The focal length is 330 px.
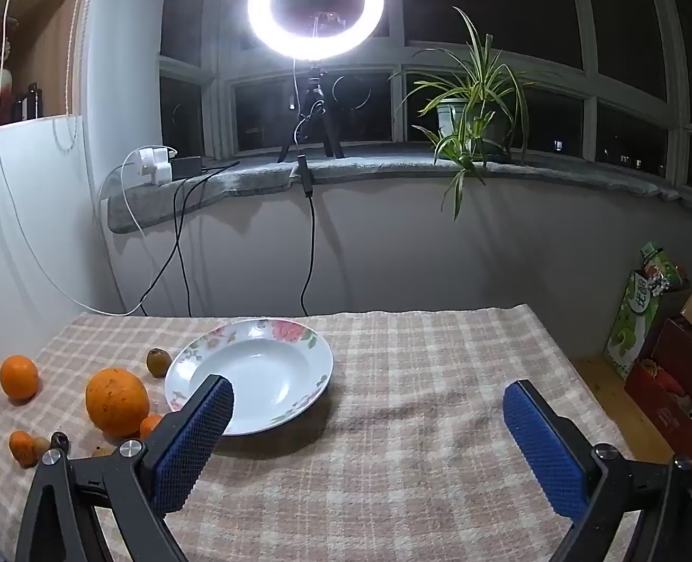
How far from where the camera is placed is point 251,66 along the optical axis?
1.05 metres

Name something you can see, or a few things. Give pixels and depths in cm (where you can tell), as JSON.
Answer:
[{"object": "potted plant", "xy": [469, 106], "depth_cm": 40.8}, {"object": "white floral plate", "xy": [311, 344], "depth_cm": 34.9}, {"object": "ring light", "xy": [315, 2]}]

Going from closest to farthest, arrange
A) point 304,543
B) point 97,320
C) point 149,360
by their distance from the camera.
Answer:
point 304,543
point 149,360
point 97,320

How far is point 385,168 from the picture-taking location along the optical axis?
495 millimetres

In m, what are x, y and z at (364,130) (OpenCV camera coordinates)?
(0.068, -0.603, 1.212)

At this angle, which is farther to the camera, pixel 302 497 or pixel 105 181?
pixel 105 181

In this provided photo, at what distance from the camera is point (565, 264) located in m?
0.55

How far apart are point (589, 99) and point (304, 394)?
164.7 cm

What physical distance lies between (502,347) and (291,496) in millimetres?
288

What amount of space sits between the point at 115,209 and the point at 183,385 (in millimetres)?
463

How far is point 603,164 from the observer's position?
3.634ft

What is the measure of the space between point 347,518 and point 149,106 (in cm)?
97.4

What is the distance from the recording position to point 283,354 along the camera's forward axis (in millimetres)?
354

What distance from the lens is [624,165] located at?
3.612 feet

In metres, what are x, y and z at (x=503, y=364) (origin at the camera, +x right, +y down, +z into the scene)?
(0.176, 0.094, 0.327)

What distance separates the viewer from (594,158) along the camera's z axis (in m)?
1.12

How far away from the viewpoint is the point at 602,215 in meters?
0.49

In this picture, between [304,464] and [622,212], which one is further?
[622,212]
